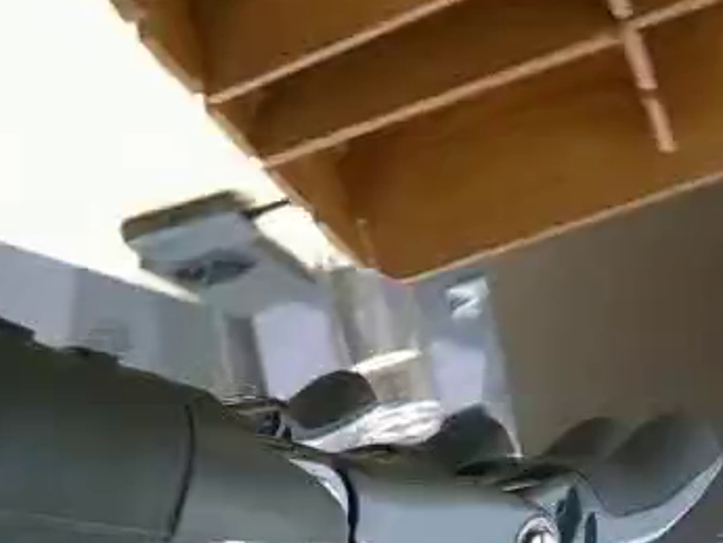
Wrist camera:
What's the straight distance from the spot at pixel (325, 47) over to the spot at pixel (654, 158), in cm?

10.5 cm

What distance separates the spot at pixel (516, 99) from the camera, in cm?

28.1 cm

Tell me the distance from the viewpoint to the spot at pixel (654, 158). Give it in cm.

26.1 cm

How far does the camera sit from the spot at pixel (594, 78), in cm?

27.2 cm

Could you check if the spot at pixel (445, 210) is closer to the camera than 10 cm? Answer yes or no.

no

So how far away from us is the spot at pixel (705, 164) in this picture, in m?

0.255 m

